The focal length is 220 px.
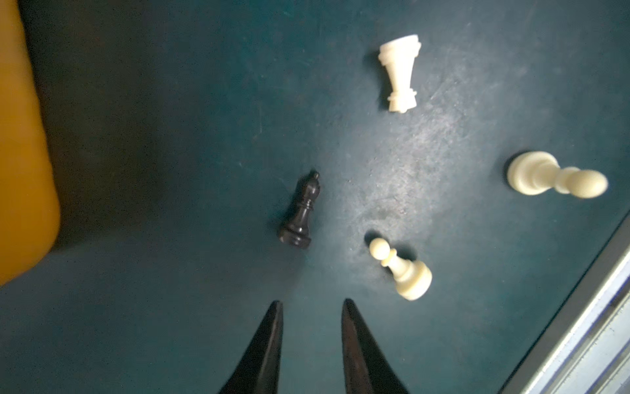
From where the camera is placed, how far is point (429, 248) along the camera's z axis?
12.8 cm

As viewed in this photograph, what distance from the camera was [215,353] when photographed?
0.480ft

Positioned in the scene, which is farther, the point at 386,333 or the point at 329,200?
the point at 386,333

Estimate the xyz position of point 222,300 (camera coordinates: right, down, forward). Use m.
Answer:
(-0.056, 0.063, 0.137)

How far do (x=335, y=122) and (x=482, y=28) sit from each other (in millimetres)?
77

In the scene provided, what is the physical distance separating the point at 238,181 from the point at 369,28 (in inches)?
3.74

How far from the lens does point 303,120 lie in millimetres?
111

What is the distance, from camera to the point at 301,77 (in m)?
0.107

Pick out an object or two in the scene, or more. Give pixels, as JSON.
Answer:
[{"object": "storage box", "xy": [23, 136]}]

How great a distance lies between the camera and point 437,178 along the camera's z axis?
11.8cm

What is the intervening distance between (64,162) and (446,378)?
26.3 cm

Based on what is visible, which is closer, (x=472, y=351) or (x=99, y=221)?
(x=99, y=221)

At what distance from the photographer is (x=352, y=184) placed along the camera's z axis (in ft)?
0.391

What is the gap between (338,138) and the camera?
113 mm

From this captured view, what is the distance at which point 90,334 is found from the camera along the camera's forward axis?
0.474 ft

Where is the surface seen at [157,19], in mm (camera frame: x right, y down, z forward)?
(-71, -74, 101)

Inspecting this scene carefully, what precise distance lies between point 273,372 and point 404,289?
77mm
